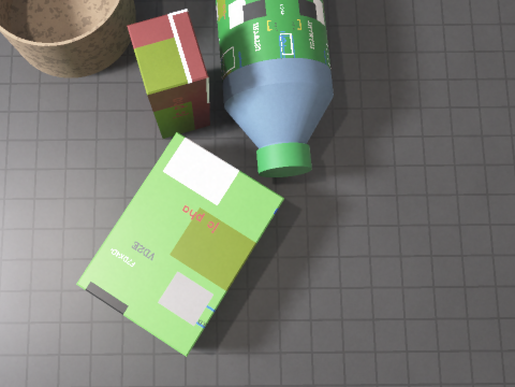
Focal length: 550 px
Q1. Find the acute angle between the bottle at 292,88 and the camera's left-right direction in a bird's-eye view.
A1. 85 degrees

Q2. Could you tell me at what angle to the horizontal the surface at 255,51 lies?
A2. 25 degrees

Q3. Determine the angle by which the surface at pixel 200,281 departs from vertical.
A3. 90 degrees

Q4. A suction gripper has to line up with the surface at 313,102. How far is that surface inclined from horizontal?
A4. 51 degrees

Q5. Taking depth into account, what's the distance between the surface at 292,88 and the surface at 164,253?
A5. 11 centimetres

